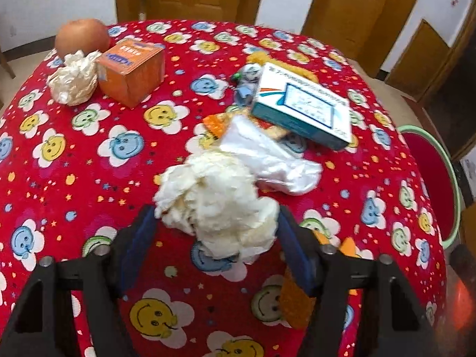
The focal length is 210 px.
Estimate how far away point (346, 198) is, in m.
0.155
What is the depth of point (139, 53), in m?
0.159
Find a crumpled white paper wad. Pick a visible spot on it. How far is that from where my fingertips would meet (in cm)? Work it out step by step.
Where the fingertips would meet: at (217, 208), depth ≈ 13.1 cm
Crumpled white paper wad: at (216, 200), depth ≈ 9.2 cm
Forward = object depth − fingertip depth = 9.2 − 13.1 = -3.9 cm
Right of the fingertips ≈ 0.0 cm
Down from the fingertips ≈ -1.4 cm
Straight-line distance = √(forward² + right² + down²) = √((-3.9)² + 0.0² + (-1.4)²) = 4.1 cm
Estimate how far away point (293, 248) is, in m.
0.082
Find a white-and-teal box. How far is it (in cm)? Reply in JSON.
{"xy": [302, 105], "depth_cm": 15.2}
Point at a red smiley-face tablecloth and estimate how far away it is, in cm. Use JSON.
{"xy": [59, 186], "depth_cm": 12.7}
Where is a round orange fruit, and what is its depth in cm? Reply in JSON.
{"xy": [82, 34], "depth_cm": 18.1}
